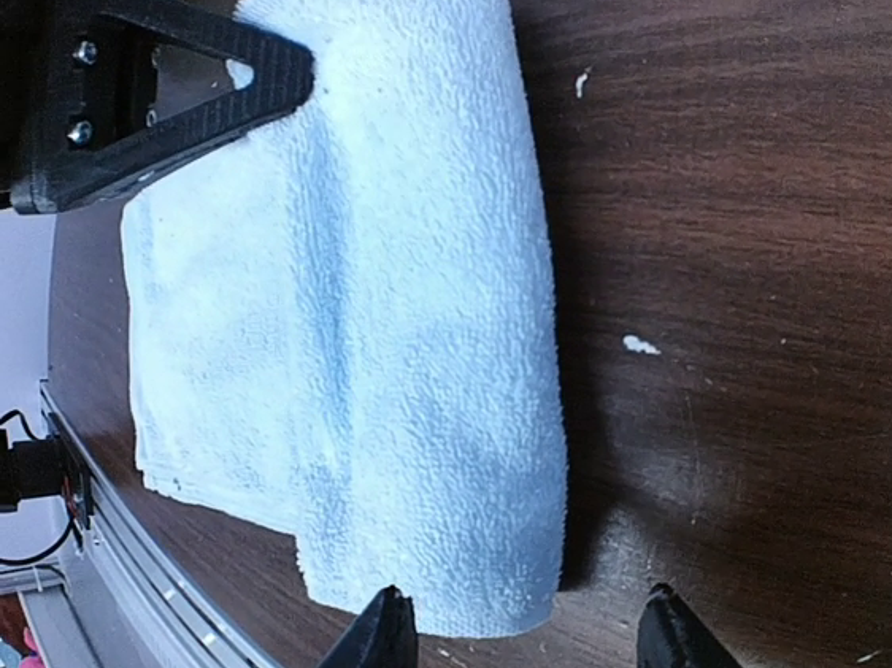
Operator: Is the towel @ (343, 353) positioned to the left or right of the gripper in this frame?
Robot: left
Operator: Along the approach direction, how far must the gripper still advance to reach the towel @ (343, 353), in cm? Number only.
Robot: 5.8
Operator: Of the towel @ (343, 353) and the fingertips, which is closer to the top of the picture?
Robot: the towel @ (343, 353)
